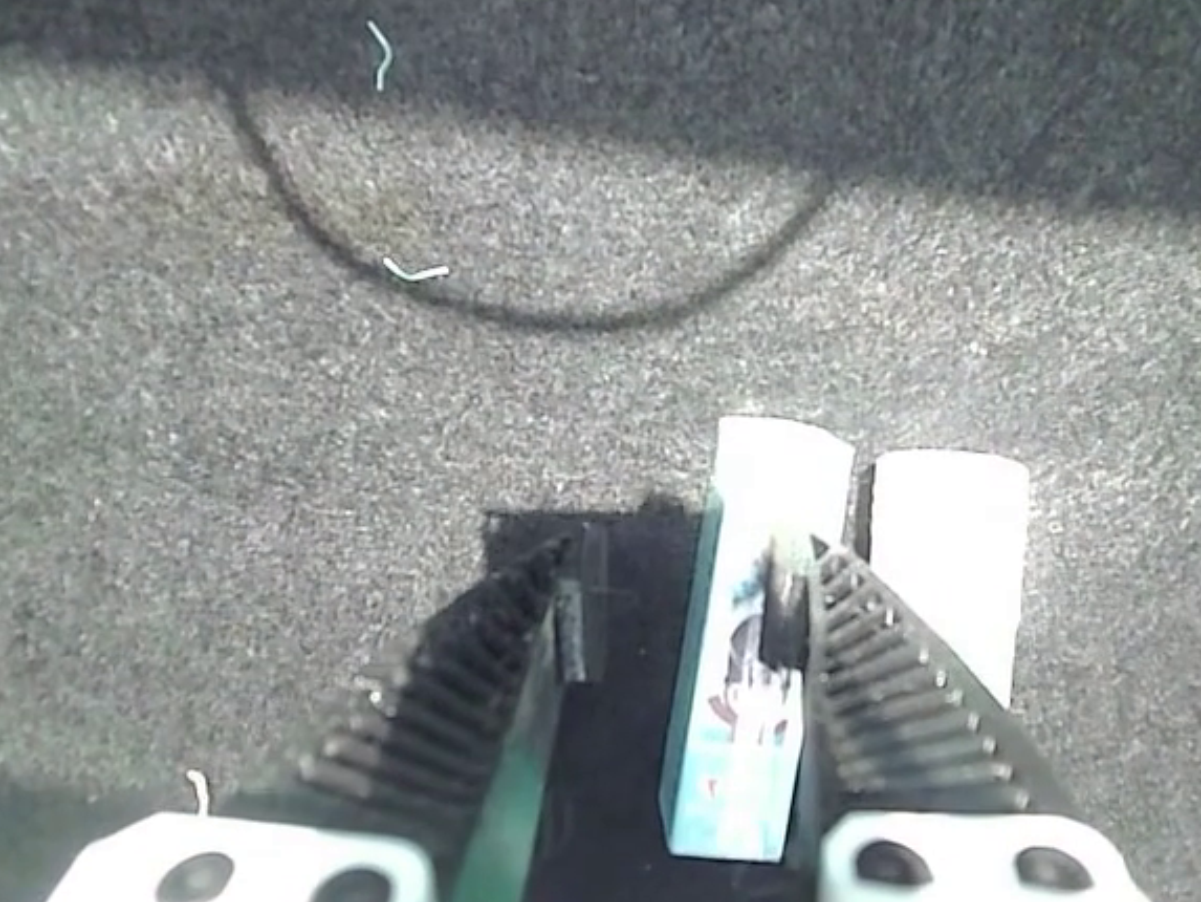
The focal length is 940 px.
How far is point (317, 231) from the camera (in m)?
0.128
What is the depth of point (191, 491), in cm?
13.4
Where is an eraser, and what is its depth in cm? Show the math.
Pixel: (782, 473)
Edge pixels: (713, 857), (791, 423)
Size in pixels = sqrt((791 - 713)^2 + (857 - 423)^2) = 441 px
Physical size ≈ 6.1 cm
Depth = focal length * physical size / size in pixels = 940 * 6.1 / 441 = 13.0 cm
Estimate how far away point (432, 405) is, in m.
0.132
